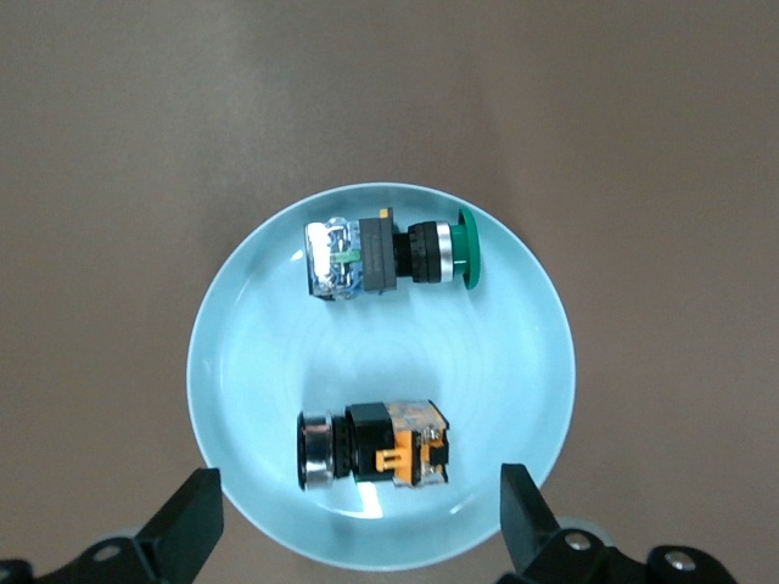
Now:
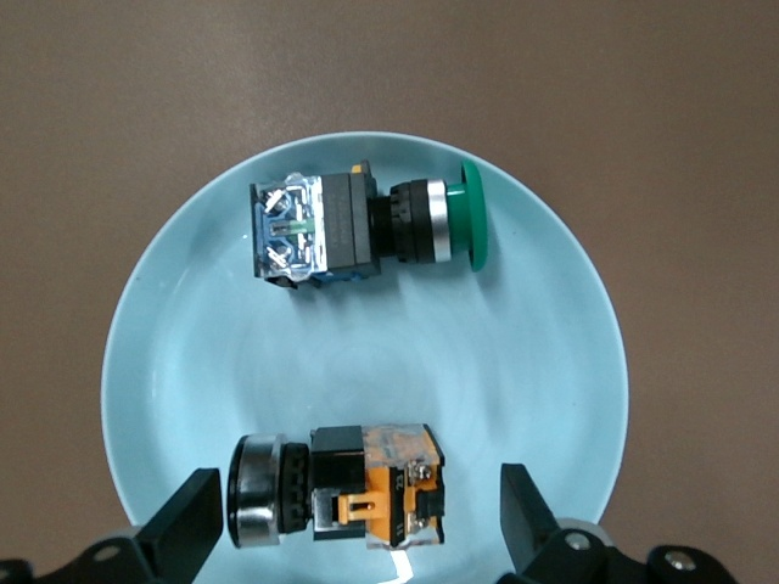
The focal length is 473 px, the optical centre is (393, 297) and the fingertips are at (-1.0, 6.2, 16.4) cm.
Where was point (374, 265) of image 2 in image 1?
[394, 285]
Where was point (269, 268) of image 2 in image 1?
[319, 288]
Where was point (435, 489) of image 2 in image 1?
[442, 446]
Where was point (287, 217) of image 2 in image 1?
[333, 250]
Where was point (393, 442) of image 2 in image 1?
[409, 413]
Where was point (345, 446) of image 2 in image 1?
[375, 418]
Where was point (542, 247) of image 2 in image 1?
[516, 270]
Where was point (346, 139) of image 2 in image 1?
[373, 188]
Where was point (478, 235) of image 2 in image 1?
[474, 265]
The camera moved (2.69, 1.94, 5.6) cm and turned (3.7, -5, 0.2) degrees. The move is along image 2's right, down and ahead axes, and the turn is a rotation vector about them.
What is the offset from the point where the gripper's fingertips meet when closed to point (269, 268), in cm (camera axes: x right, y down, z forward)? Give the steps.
Match in image 1: (319, 288)
Lens distortion: small
Without the rotation = (319, 288) rotated by (-3.7, 5, -0.2) degrees = (361, 319)
Disparity in x = 361 - 269 = 92 px
Pixels from centre = 361 - 393 = -32 px
Depth = (focal length · move right - pixels from centre · move ahead) / disparity = (473 · 2.69 - (-32) · 5.6) / 92 = (1272.37 - (-179.2)) / 92 = 1451.57 / 92 = 15.8 cm
Right of the camera = (x - centre x) · depth / focal length = (269 - 393) · 15.8 / 473 = -4.1 cm
Down from the camera = (y - centre y) · depth / focal length = (268 - 297) · 15.8 / 473 = -1.0 cm
Offset = (right, down, depth) - fingertips = (-4.1, -1.0, 15.8) - (-1.0, 6.2, 16.4) = (-3.1, -7.2, -0.6) cm
Between the fingers? no
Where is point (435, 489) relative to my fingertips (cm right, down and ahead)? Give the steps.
Match in image 1: (442, 446)
Lens distortion: small
Without the rotation = (442, 446) rotated by (-3.7, 5, -0.2) degrees = (486, 482)
Disparity in x = 486 - 435 = 51 px
Pixels from centre = 486 - 393 = 93 px
Depth = (focal length · move right - pixels from centre · move ahead) / disparity = (473 · 2.69 - 93 · 5.6) / 51 = (1272.37 - 520.8) / 51 = 751.57 / 51 = 14.7 cm
Right of the camera = (x - centre x) · depth / focal length = (435 - 393) · 14.7 / 473 = 1.3 cm
Down from the camera = (y - centre y) · depth / focal length = (489 - 297) · 14.7 / 473 = 6.0 cm
Offset = (right, down, depth) - fingertips = (1.3, 6.0, 14.7) - (-1.0, 6.2, 16.4) = (2.3, -0.2, -1.7) cm
Between the fingers? maybe
